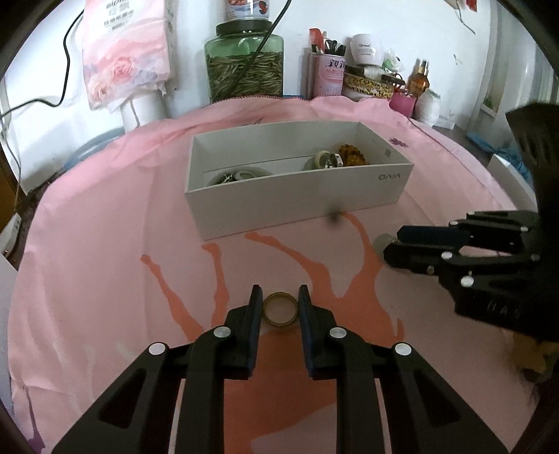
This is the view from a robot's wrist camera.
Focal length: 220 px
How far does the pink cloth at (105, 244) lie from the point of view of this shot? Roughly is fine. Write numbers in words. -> fifteen centimetres
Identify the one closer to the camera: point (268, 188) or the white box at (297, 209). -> point (268, 188)
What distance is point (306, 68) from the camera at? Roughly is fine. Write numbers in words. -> thirty-one centimetres
